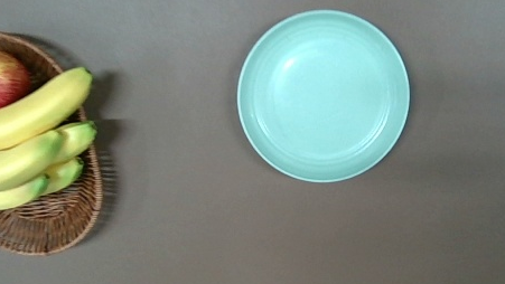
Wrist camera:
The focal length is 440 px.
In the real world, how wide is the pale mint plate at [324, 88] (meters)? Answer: My estimate is 0.199 meters.
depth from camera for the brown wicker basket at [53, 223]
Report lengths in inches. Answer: It's 22.4 inches away.
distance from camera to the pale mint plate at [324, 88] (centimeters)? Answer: About 51.7 centimeters.
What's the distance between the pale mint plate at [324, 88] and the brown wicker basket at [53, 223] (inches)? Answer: Straight line: 15.6 inches.
